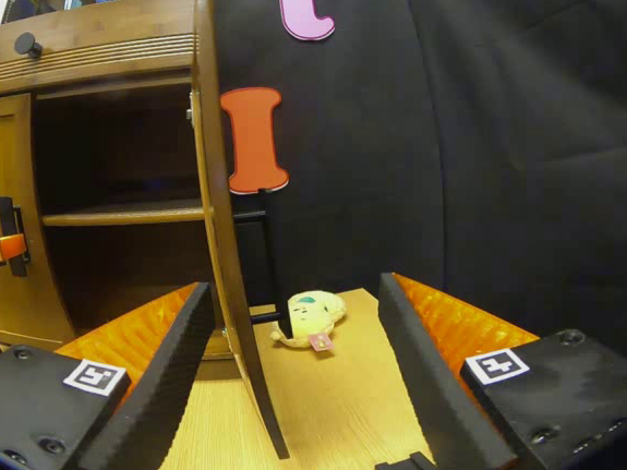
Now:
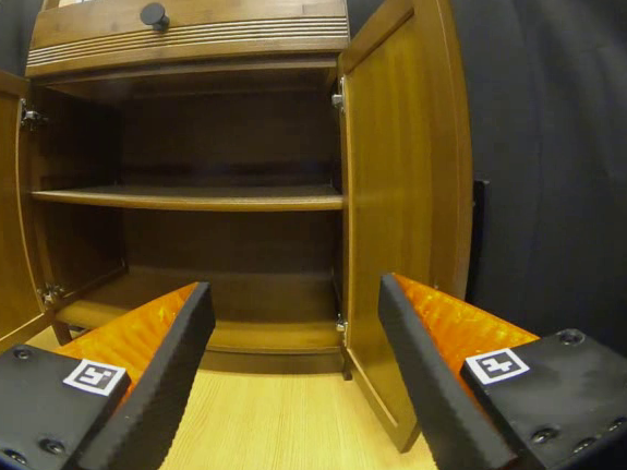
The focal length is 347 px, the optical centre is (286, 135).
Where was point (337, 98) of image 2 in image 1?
[189, 113]
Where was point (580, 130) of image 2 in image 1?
[480, 123]
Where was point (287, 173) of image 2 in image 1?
[177, 187]
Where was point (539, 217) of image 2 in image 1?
[448, 212]
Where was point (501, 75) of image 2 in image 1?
[394, 76]
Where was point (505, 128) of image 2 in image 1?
[401, 127]
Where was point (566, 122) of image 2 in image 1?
[465, 117]
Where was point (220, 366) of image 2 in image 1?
hidden
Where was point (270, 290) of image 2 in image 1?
hidden
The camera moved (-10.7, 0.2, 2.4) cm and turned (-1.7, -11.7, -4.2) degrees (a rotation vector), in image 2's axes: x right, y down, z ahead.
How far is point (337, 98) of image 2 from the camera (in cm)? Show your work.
In image 1: (189, 113)
Lens distortion: small
Corrected for the turn = (189, 113) rotated by (1.7, 11.7, 4.2) degrees = (264, 99)
Shift in x = 264 - 337 = -73 px
Pixels from centre = 264 - 286 = -22 px
Depth = (focal length * move right - pixels from centre * move ahead) / shift = (347 * (-10.7) - (-22) * 2.4) / (-73) = (-3712.9 - (-52.8)) / (-73) = -3660.1 / (-73) = 50.1 cm
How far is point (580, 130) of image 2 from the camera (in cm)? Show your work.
In image 1: (480, 123)
Lens distortion: too large to triangulate
Estimated depth ~ 71.7 cm
